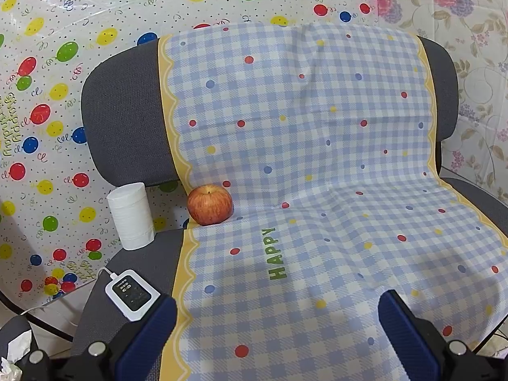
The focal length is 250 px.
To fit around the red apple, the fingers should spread 0.080 m.
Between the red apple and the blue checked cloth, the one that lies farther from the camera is the blue checked cloth.
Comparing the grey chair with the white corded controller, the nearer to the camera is the white corded controller.
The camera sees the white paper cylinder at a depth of 0.375 m.
